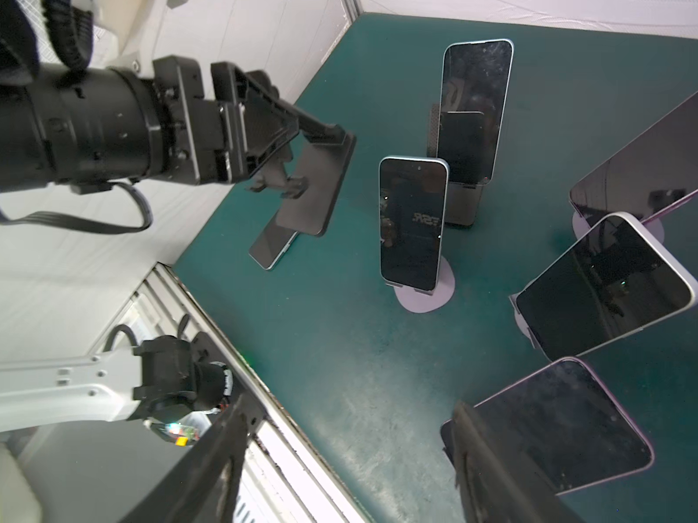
Q1. Estimate the purple-framed phone seen at (558, 415)'s real width, not how big it looks in the image.
[A] 0.14 m
[B] 0.08 m
A1. [B] 0.08 m

